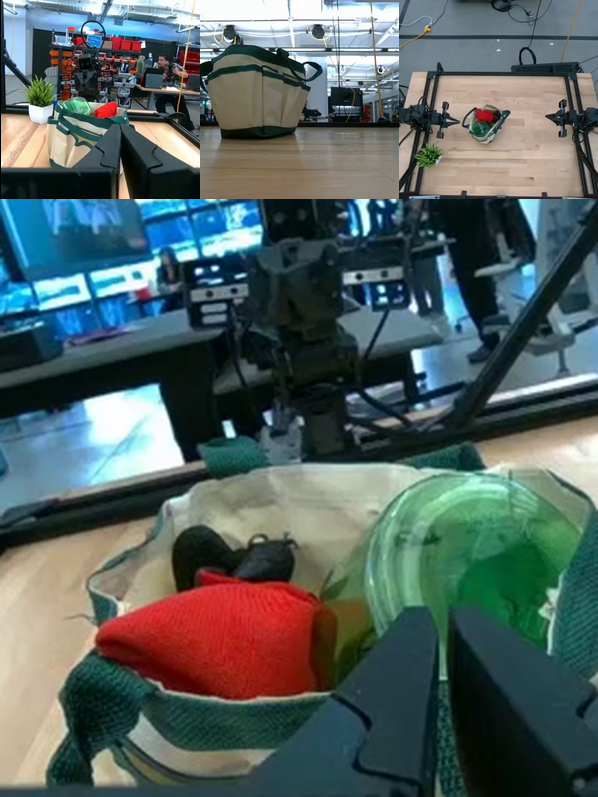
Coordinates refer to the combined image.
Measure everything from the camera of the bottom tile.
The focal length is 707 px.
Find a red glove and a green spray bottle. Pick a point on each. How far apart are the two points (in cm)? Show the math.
Red glove: at (216, 641), depth ≈ 19.2 cm
Green spray bottle: at (474, 552), depth ≈ 18.2 cm
Gap in the image plane ≈ 7.3 cm
Depth gap = 19.2 − 18.2 = 1.0 cm
Straight-line distance = √(gap in the image plane² + depth gap²) = √(7.3² + 1.0²) = 7.4 cm
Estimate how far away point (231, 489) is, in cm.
29.9
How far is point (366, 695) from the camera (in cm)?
7.4
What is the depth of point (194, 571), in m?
0.277
